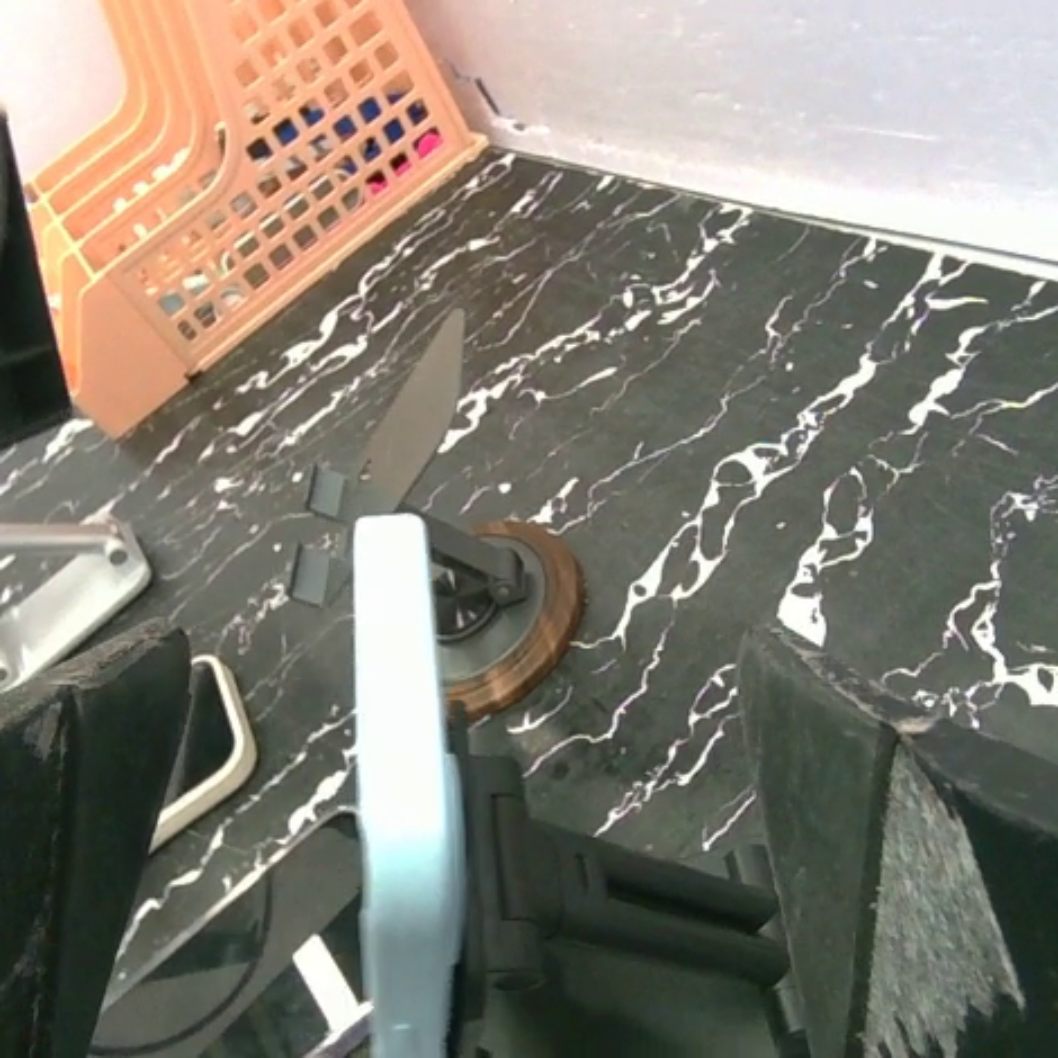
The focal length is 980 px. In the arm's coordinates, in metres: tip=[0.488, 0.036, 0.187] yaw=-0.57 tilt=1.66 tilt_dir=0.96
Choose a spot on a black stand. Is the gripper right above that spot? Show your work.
Black stand: at (566, 888)
Going straight down, the gripper lands at: (674, 915)
Gap right in the image ≈ -0.014 m
Gap up in the image ≈ -0.002 m
Image right, in the arm's axes = (cos(yaw), sin(yaw)) = (cos(-0.57), sin(-0.57)) = (0.842, -0.540)
Image up, in the arm's axes = (-sin(yaw), cos(yaw)) = (0.540, 0.842)
Move = gap right × image right + gap up × image up = -0.014 × (0.842, -0.540) + (-0.002) × (0.540, 0.842) = (-0.013, 0.006) m
Target = tip + move = (0.488, 0.036) + (-0.013, 0.006) = (0.475, 0.042) m
Distance to move = √((-0.013)² + 0.006²) = 0.014 m
Lined up (within 0.02 m)? 0.014 < 0.02, so yes
